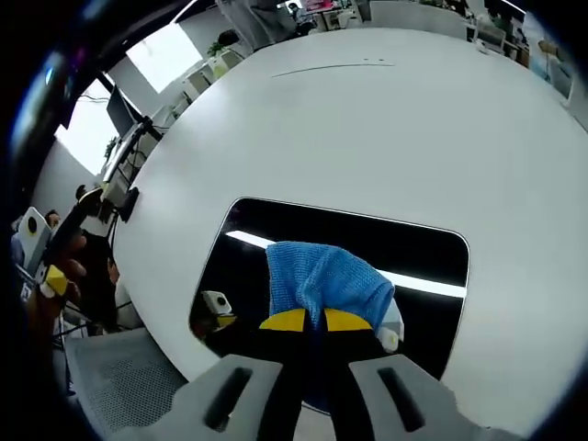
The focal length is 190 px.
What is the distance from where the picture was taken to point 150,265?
230 millimetres

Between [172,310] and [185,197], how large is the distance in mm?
170

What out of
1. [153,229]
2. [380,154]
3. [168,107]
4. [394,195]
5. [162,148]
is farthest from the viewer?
[168,107]

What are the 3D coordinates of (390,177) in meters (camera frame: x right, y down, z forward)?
(0.079, -0.042, 0.161)

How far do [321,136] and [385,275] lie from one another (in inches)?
6.64

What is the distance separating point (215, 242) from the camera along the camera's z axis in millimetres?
194

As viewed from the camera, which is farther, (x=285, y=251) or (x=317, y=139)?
(x=317, y=139)

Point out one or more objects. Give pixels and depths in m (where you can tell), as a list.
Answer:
- blue cleaning cloth (326, 280): 0.113 m
- dark mirror (432, 253)
- round white table (367, 119): 0.202 m

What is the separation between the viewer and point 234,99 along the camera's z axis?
0.380m

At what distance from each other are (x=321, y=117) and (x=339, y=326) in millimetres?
241

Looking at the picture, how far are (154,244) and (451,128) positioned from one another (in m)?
0.454

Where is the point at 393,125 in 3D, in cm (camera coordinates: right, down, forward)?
(10.5, -11.5, 18.7)

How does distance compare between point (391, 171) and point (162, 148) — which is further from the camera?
point (162, 148)

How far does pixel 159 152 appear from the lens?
1.539 ft

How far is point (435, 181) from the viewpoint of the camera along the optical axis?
0.473 ft

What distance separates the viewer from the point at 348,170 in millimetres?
178

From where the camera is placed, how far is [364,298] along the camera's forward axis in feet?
0.354

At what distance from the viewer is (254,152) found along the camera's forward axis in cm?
24.0
